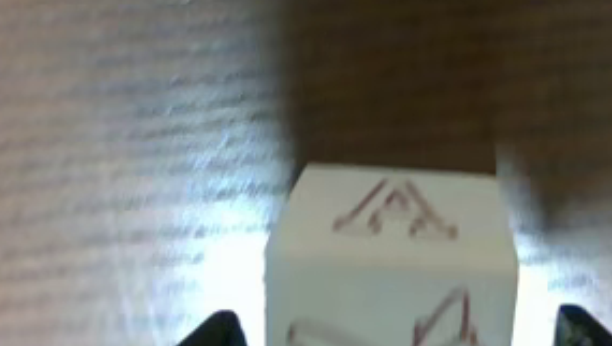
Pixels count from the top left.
<question>Checking: how far is the red aeroplane drawing seen at x=394, y=342 from my camera right now? Answer in m. Return JSON.</question>
<answer>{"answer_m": 0.085}</answer>
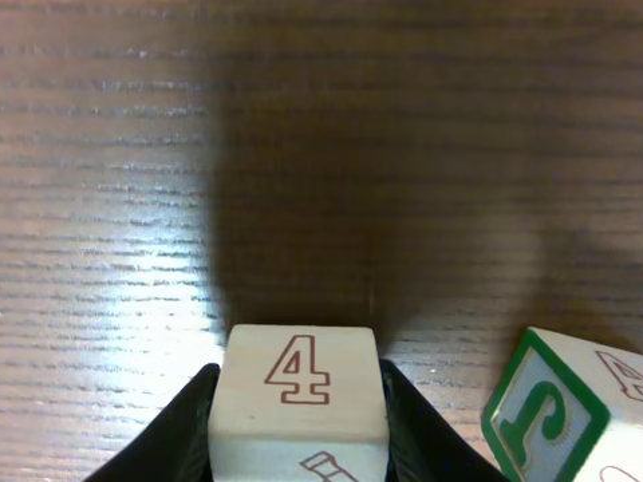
<question>Checking: how far is the green-edged block seen at x=571, y=407 from my camera right now? Answer in m. Return JSON.</question>
<answer>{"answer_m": 0.083}</answer>
